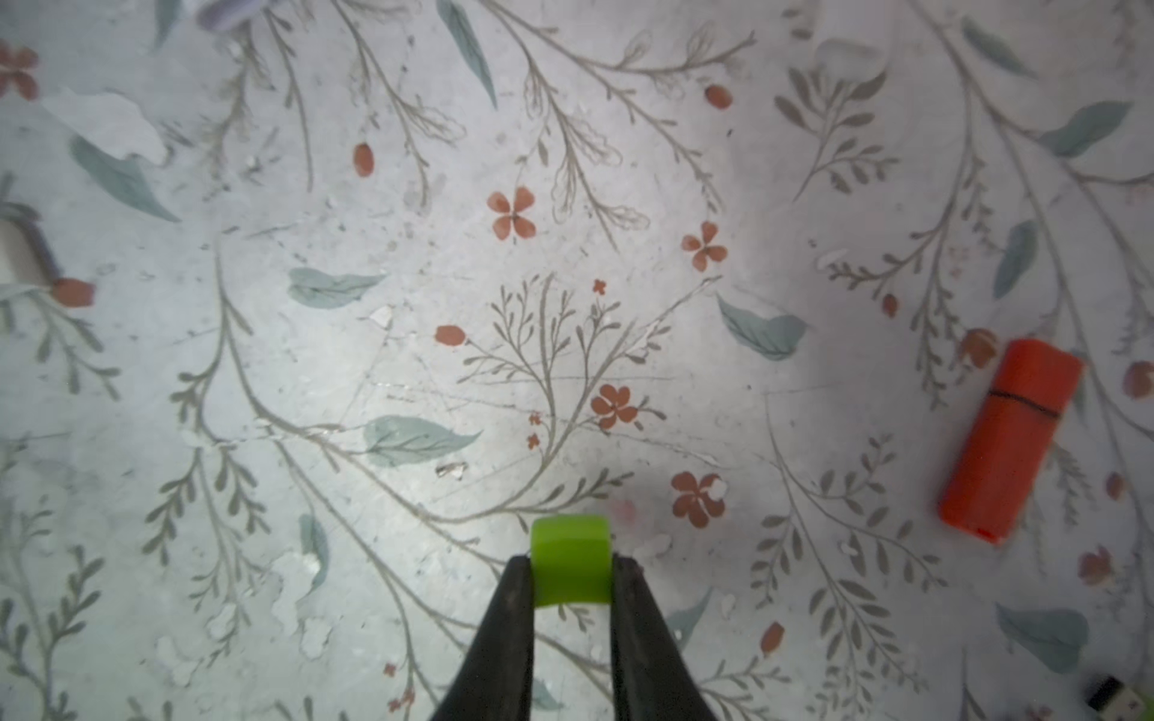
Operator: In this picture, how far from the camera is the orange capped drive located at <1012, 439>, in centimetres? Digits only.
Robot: 11.5
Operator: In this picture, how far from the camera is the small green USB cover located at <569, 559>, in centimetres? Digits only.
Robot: 8.9
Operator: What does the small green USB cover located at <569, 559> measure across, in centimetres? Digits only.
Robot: 1.8
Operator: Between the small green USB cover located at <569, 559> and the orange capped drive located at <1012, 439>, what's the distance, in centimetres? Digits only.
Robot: 13.1
